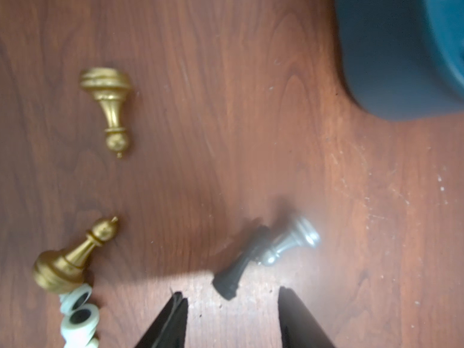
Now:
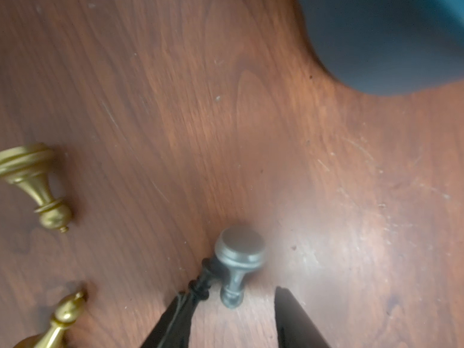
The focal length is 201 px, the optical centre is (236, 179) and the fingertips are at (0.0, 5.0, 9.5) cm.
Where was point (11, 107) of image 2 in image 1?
[99, 40]
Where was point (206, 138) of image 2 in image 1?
[255, 114]
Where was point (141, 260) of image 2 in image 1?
[178, 202]
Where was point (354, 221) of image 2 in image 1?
[347, 206]
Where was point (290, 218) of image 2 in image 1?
[304, 193]
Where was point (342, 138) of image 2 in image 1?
[349, 143]
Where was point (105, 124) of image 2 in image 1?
[178, 80]
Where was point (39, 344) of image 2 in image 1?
[72, 254]
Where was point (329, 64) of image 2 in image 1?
[354, 87]
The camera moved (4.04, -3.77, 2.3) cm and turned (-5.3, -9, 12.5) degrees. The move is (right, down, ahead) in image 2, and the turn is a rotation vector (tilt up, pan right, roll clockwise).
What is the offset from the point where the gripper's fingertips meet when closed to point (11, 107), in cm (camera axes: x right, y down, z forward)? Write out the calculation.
Match in image 1: (99, 40)
Lens distortion: small
Corrected for the turn = (99, 40) rotated by (5.3, 9, -12.5) degrees = (108, 56)
Shift in x = 108 − 11 = 97 px
Pixels from centre = 108 − 236 = -128 px
Depth = (focal length × move right − pixels from centre × move ahead) / shift = (201 × 4.04 − (-128) × 2.3) / 97 = (812.04 − (-294.4)) / 97 = 1106.44 / 97 = 11.4 cm
Right of the camera ≈ -12.8 cm
Down from the camera ≈ -3.9 cm
From the fingertips = (right, down, depth) − fingertips = (-12.8, -3.9, 11.4) − (0.0, 5.0, 9.5) = (-12.8, -8.9, 1.9) cm
Between the fingers? no
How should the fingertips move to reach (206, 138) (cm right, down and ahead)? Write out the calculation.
Match in image 1: (255, 114)
Lens distortion: small
Corrected for the turn = (255, 114) rotated by (5.3, 9, -12.5) degrees = (271, 85)
Shift in x = 271 − 206 = 65 px
Pixels from centre = 271 − 236 = 35 px
Depth = (focal length × move right − pixels from centre × move ahead) / shift = (201 × 4.04 − 35 × 2.3) / 65 = (812.04 − 80.5) / 65 = 731.54 / 65 = 11.3 cm
Right of the camera = (x − centre x) × depth / focal length = (206 − 236) × 11.3 / 201 = -1.7 cm
Down from the camera = (y − centre y) × depth / focal length = (138 − 179) × 11.3 / 201 = -2.3 cm
From the fingertips = (right, down, depth) − fingertips = (-1.7, -2.3, 11.3) − (0.0, 5.0, 9.5) = (-1.7, -7.3, 1.8) cm
Between the fingers? no
